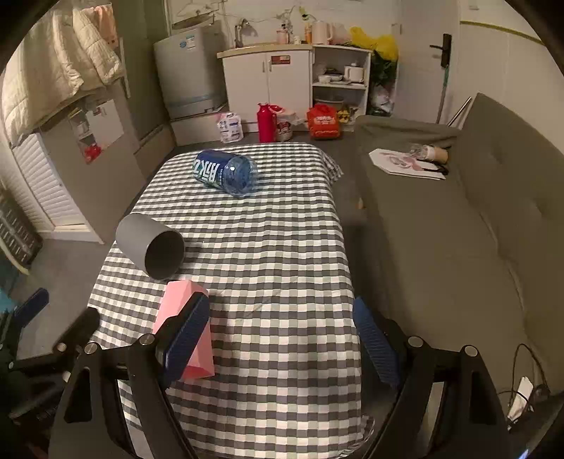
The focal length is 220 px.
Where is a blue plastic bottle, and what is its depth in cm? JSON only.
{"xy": [225, 171], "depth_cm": 33.4}
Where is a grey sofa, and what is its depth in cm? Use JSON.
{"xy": [458, 230], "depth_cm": 56.1}
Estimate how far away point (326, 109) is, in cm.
151.3
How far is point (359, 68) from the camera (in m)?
1.38
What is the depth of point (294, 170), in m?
0.42
